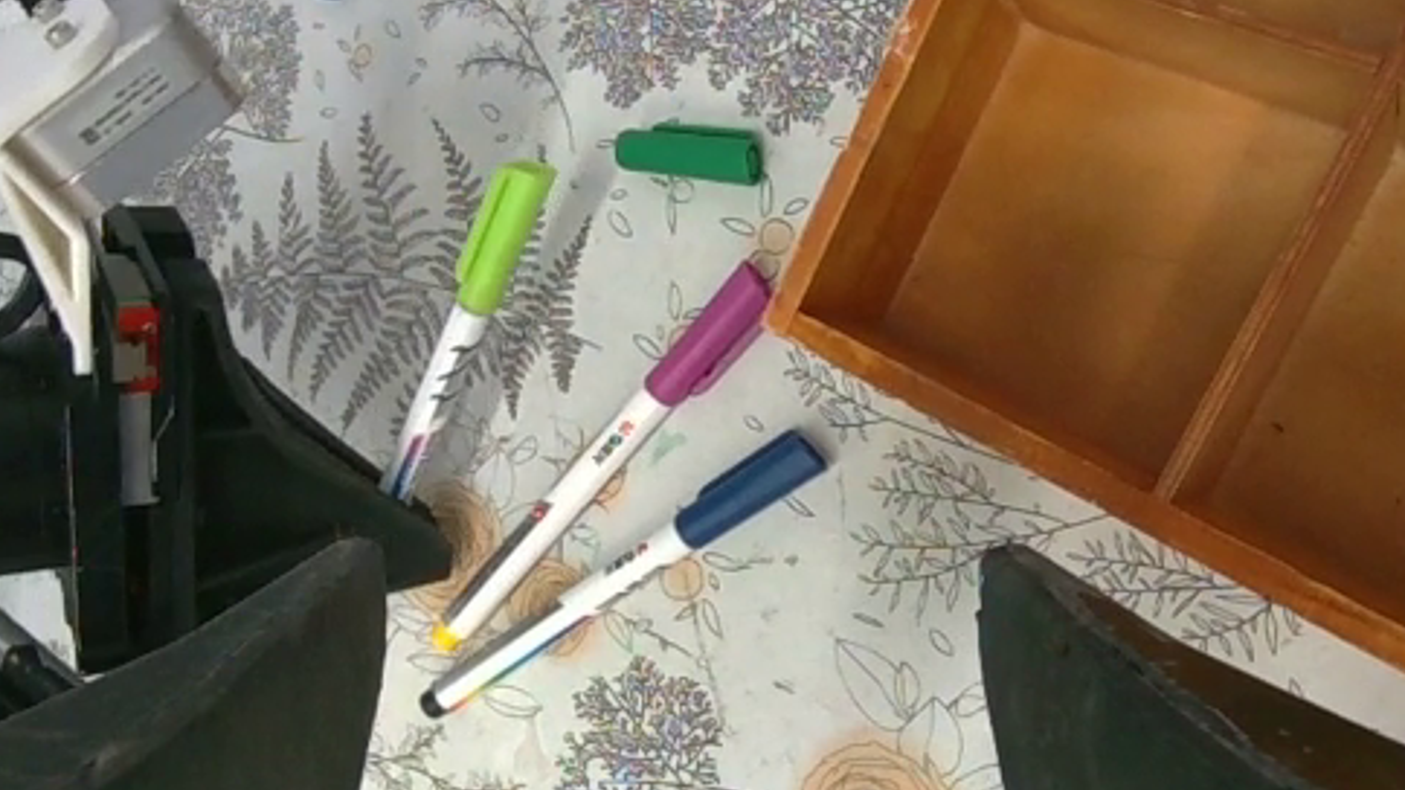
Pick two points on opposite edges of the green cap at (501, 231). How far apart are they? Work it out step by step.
Actual size ≈ 4.0 cm
Opposite edges: (471, 308), (529, 163)
Apparent size = √((529 - 471)² + (308 - 163)²) = 156 px
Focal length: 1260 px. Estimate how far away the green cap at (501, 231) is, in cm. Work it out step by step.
Distance from the camera = focal length · actual size / apparent size = 1260 · 4.0 / 156 = 32.3 cm
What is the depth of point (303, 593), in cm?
12.2
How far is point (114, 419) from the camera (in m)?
0.262
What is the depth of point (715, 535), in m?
0.319
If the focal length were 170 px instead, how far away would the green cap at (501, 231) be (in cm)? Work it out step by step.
Distance from the camera = focal length · actual size / apparent size = 170 · 4.0 / 156 = 4.4 cm
